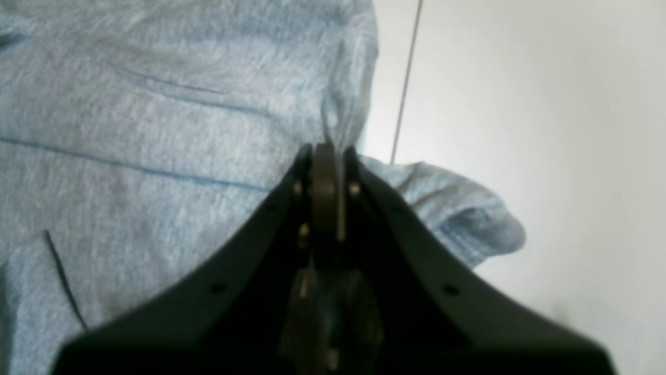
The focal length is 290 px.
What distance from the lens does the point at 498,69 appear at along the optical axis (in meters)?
0.127

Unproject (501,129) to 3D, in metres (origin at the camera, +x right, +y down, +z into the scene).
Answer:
(0.073, -0.025, 0.123)

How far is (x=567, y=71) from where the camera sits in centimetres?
12.2

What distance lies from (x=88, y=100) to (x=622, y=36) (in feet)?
0.831

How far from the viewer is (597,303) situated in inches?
4.30

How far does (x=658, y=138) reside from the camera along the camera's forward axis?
0.114m

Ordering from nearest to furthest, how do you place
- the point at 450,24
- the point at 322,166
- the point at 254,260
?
the point at 254,260, the point at 322,166, the point at 450,24

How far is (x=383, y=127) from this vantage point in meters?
0.129

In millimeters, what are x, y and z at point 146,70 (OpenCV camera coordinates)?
(-96, -60, 145)

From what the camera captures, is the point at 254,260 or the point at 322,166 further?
the point at 322,166

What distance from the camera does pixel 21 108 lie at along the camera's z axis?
14.8 cm

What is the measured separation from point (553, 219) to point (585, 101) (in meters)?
0.052

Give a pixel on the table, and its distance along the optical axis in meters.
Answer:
[546, 130], 0.120 meters

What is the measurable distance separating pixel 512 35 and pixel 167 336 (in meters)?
0.164

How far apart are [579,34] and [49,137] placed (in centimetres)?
26.1

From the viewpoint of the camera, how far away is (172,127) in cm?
14.1

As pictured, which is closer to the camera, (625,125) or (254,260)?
(254,260)

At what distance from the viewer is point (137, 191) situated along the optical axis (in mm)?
141
